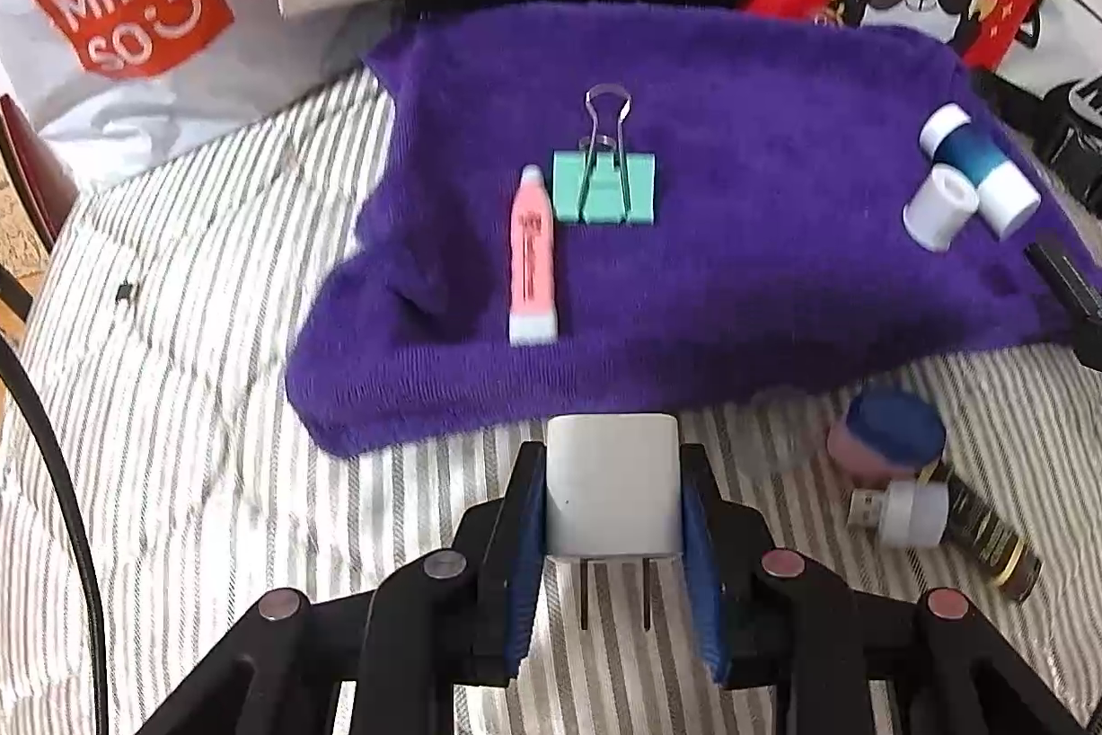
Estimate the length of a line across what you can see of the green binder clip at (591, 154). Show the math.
Physical size ≈ 3.8 cm
Endpoints: (554, 154), (648, 154)
Apparent size = 648 - 554 = 94 px
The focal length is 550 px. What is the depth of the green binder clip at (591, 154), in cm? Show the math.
Depth = focal length × physical size / apparent size = 550 × 3.8 / 94 = 22.2 cm
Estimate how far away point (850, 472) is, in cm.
17.7
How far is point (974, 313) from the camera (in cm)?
17.8
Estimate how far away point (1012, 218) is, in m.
0.230
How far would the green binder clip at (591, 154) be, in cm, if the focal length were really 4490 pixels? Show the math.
Depth = focal length × physical size / apparent size = 4490 × 3.8 / 94 = 181.5 cm
